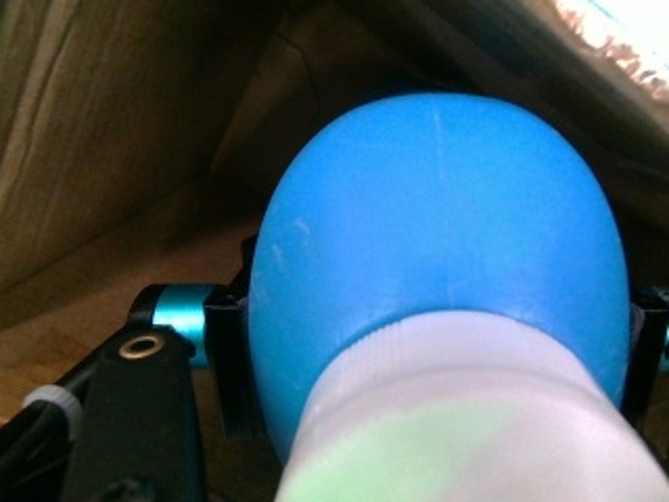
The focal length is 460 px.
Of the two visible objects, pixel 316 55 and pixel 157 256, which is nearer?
pixel 157 256

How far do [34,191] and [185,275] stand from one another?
0.191 feet

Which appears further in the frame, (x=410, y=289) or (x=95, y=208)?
(x=95, y=208)

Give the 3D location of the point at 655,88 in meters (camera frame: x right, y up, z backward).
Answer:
(0.036, 0.018, -0.047)

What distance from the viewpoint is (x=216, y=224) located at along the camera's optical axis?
182mm

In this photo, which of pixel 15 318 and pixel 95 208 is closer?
pixel 15 318

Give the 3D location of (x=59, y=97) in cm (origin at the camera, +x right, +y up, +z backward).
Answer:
(-4.6, 2.6, -8.0)

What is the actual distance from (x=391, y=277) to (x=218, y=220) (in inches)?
5.15

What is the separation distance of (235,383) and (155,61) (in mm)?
77

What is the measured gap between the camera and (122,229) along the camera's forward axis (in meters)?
0.14

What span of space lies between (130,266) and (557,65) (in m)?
0.12

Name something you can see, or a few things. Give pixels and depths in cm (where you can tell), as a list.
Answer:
- rounded blue cap (433,229)
- box (57,134): 8.6 cm

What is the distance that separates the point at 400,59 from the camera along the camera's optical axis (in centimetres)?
20.8

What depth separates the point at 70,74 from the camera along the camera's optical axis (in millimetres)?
80

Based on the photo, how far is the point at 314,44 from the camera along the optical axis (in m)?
0.21

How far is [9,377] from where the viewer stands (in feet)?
0.28

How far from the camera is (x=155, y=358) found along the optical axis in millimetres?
72

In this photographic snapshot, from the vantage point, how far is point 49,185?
93 millimetres
